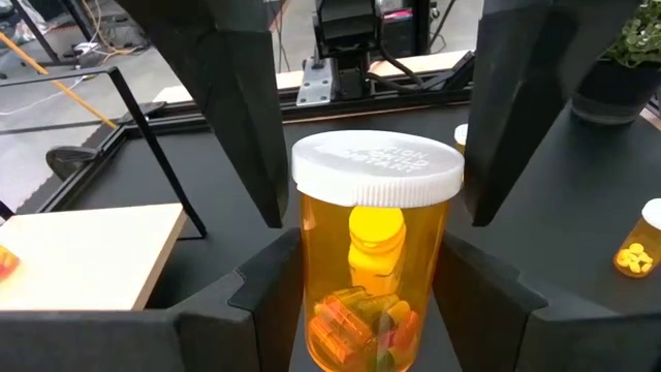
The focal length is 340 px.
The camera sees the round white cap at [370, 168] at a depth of 7.5 cm.
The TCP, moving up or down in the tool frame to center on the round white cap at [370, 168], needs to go 3.4 cm up.
